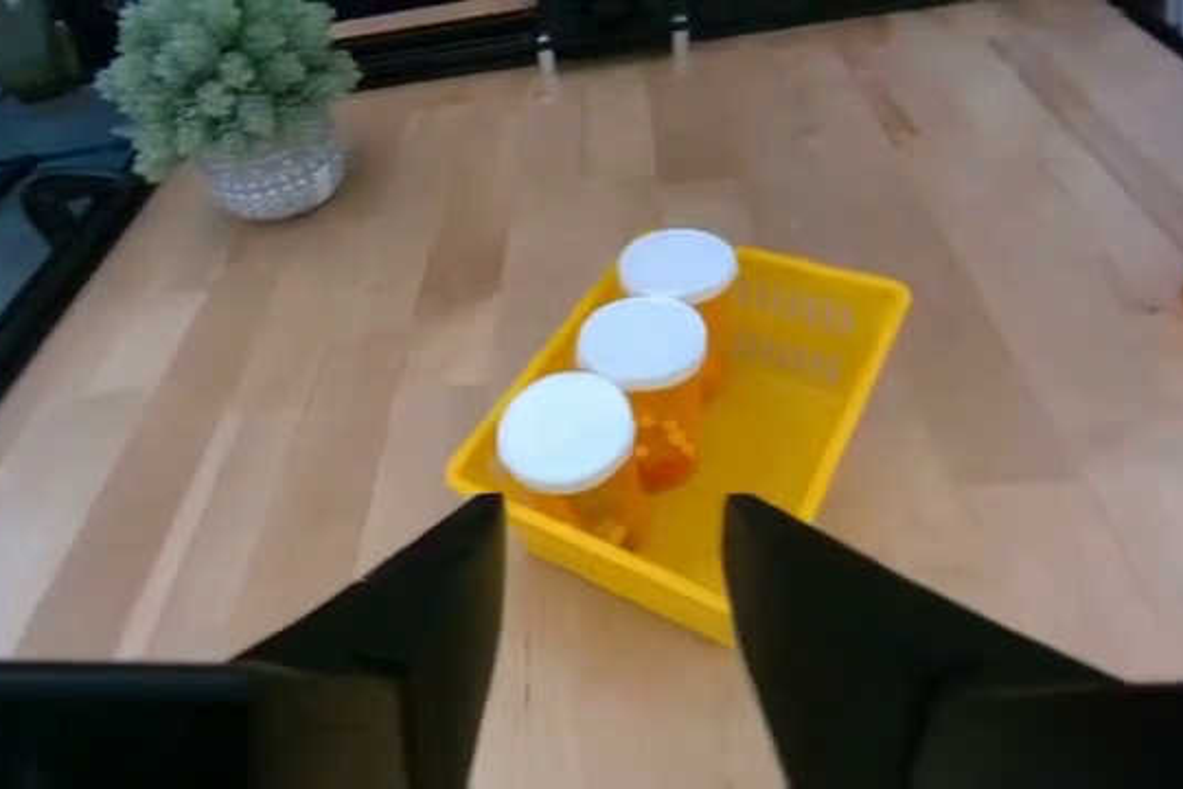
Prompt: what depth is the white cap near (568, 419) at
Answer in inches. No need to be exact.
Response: 9 in

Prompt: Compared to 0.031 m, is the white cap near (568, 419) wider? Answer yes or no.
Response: Yes

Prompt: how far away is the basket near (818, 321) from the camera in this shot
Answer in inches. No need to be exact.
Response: 11 in

